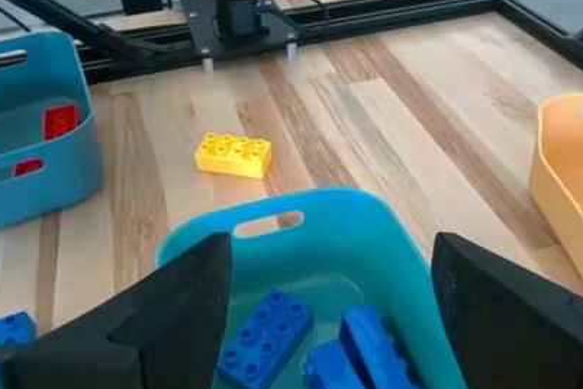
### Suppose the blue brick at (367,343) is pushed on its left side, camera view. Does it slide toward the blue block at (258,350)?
no

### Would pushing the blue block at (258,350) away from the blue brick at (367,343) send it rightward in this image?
no

